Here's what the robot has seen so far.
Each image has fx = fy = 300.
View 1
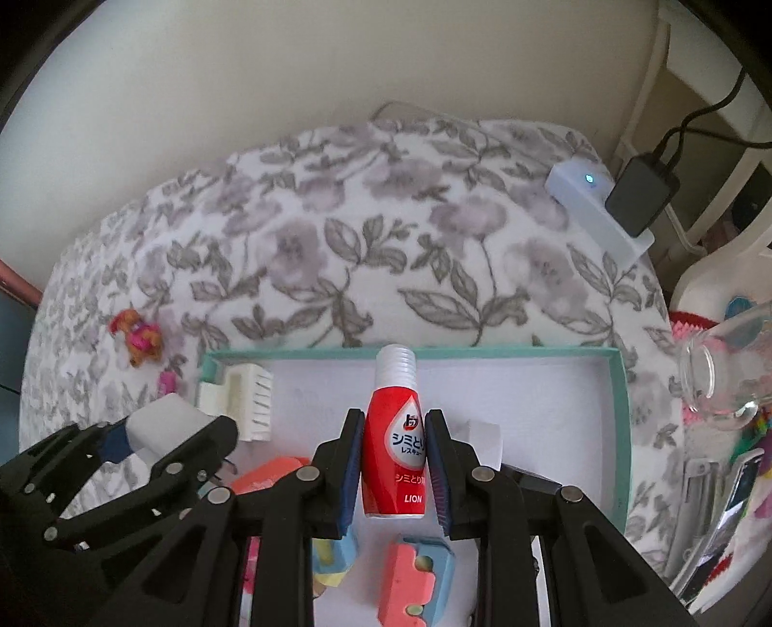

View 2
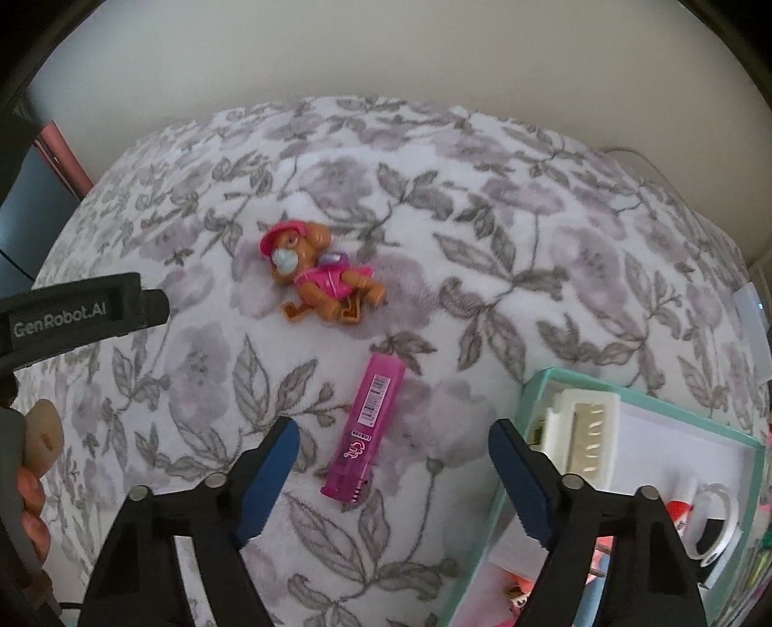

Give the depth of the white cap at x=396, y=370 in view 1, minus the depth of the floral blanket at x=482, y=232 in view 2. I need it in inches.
-2.6
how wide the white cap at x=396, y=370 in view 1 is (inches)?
0.7
